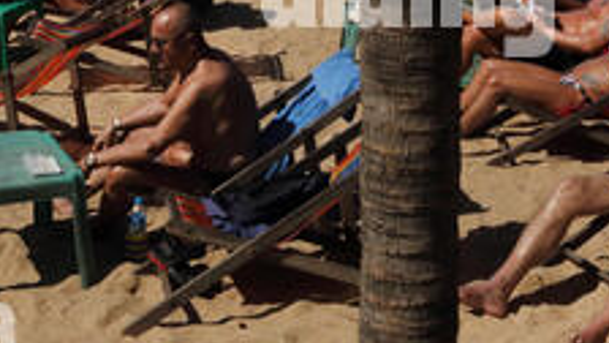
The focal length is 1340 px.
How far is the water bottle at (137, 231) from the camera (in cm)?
534.4
